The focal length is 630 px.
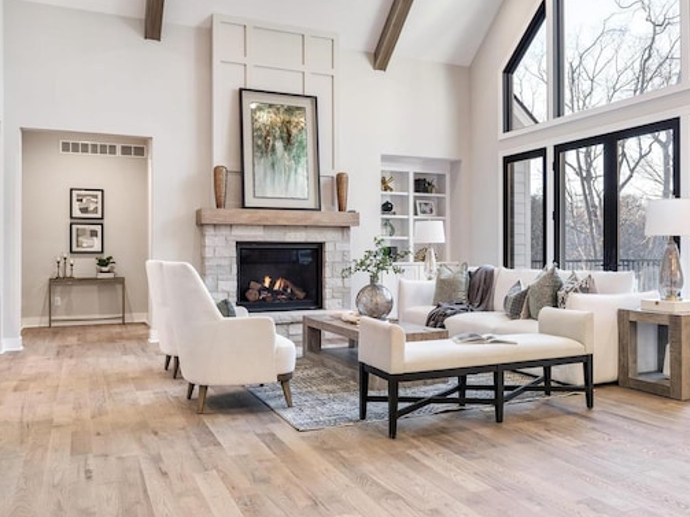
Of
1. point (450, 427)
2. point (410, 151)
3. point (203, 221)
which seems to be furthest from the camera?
point (410, 151)

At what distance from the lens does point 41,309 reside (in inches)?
327

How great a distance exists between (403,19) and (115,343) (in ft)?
15.6

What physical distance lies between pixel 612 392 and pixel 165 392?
300 centimetres

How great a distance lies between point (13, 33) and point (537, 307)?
218 inches

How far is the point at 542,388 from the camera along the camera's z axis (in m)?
3.77

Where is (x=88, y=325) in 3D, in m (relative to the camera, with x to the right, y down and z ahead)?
(-3.31, 0.87, 8.31)

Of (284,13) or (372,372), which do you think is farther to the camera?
(284,13)

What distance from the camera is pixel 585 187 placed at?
21.7 feet

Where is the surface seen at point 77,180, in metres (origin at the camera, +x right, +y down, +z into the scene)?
(-3.52, -1.03, 8.46)

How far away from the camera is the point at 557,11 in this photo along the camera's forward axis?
6.96m

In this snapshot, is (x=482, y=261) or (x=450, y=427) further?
(x=482, y=261)

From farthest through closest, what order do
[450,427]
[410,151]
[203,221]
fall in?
[410,151] → [203,221] → [450,427]

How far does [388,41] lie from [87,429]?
5587mm

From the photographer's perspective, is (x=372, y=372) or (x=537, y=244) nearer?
(x=372, y=372)

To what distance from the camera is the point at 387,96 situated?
7795 mm

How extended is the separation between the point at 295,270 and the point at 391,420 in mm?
4225

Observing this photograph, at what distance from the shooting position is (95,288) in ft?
28.0

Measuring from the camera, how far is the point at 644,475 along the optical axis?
2.62 meters

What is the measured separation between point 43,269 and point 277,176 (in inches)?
142

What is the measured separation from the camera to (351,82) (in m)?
7.58

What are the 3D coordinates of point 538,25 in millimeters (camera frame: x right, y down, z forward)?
(2263, -2728, 7293)

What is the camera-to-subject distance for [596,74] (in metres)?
6.51
